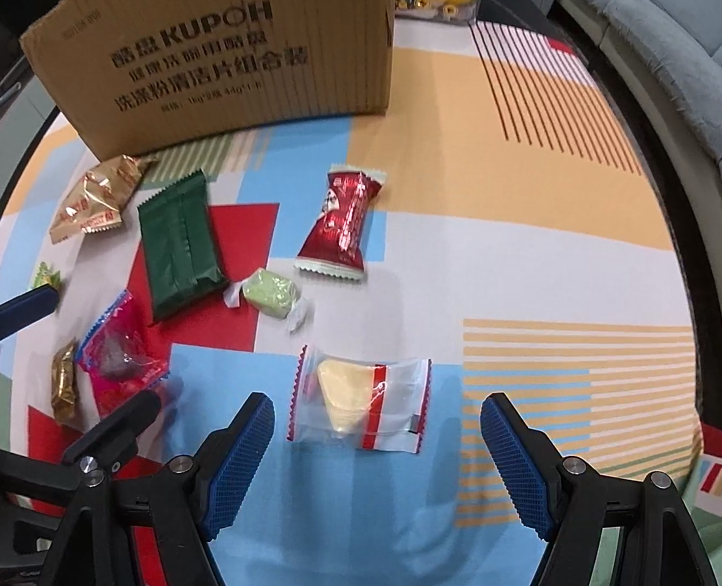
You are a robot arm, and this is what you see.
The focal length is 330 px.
Query: How far off is the carton at pixel (243,44) from whoever took this picture?
A. 7 cm
B. 14 cm
Result: B
Query: How far do you reckon the patchwork-print table at pixel (509,191) is from the carton at pixel (243,44)?
A. 18 cm
B. 28 cm
C. 11 cm
Result: A
Query: I need the actual distance from the point at (399,280) to the point at (292,340), not the on-screen one.
A. 3 cm
B. 1 cm
C. 6 cm
Result: C
Query: From the camera, how far is the patchwork-print table at pixel (509,191)?
A. 9 cm
B. 18 cm
Result: B
Query: is the point at (338,522) more distant from the lens than the point at (516,374)
A. No
B. Yes
Result: A
Query: Which is more close to camera, the point at (244,460) or the point at (399,280)?
A. the point at (244,460)
B. the point at (399,280)
Result: A
Query: From where this photo was taken, how far away is the point at (550,235)?
A. 8 cm
B. 17 cm
Result: B
Query: depth of the point at (468,519)
A. 9 cm
B. 17 cm
C. 12 cm
Result: C
